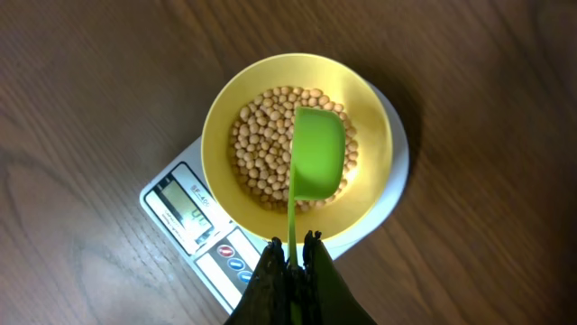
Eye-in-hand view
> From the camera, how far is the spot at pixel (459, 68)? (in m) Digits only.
0.251
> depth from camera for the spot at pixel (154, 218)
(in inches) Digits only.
10.2
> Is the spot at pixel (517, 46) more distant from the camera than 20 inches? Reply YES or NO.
NO
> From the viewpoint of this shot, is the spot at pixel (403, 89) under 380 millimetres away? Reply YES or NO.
YES
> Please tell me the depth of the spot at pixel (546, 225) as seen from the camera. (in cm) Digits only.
25.2
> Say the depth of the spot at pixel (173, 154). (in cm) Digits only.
27.0
